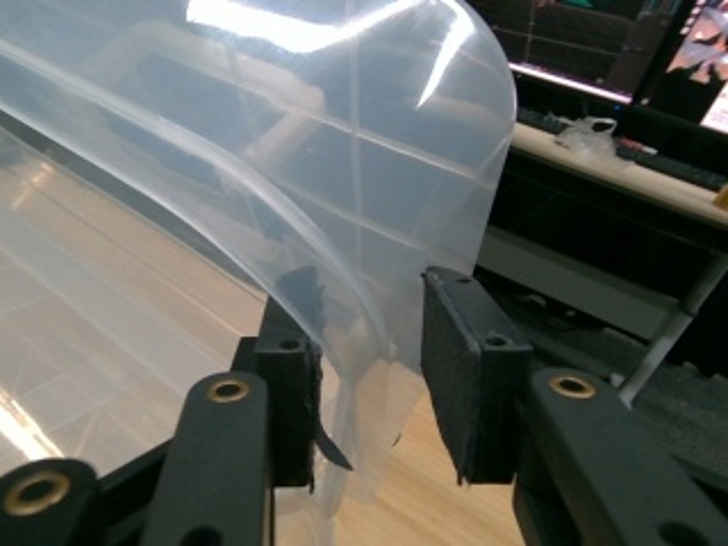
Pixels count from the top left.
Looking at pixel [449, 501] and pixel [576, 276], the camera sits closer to pixel [449, 501].
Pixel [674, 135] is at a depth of 136 cm.
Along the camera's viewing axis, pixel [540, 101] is 146 cm out.
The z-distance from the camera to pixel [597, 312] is 160 cm.
